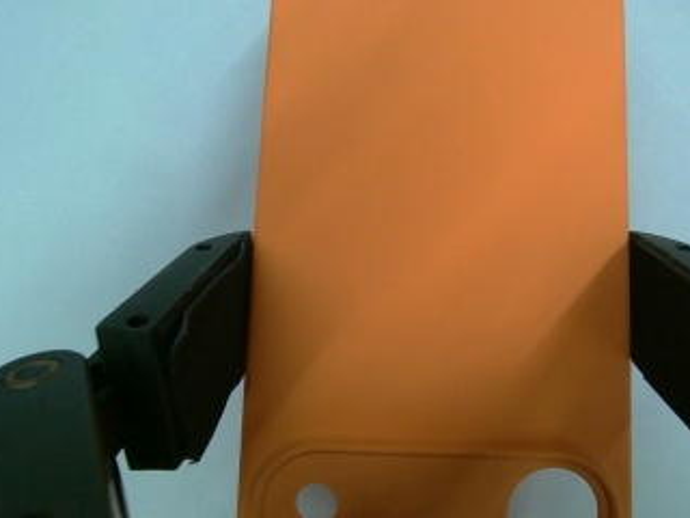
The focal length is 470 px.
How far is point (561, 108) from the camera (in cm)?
8.8
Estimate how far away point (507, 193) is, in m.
0.086
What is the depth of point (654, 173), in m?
0.138
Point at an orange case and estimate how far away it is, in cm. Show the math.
Pixel: (436, 383)
Opposite edges: (257, 259), (626, 259)
Size in the image = 626 - 257 = 369 px
Physical size ~ 6.8 cm
Distance from the camera = focal length * physical size / size in the image = 470 * 6.8 / 369 = 8.7 cm
